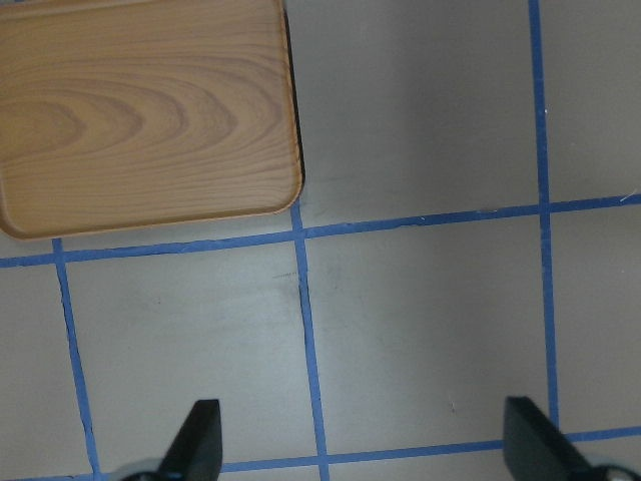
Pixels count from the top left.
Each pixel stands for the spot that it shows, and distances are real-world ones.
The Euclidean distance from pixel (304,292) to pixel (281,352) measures seven centimetres.
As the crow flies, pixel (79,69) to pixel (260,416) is thirty-nine centimetres.
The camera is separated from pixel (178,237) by forty-six centimetres.
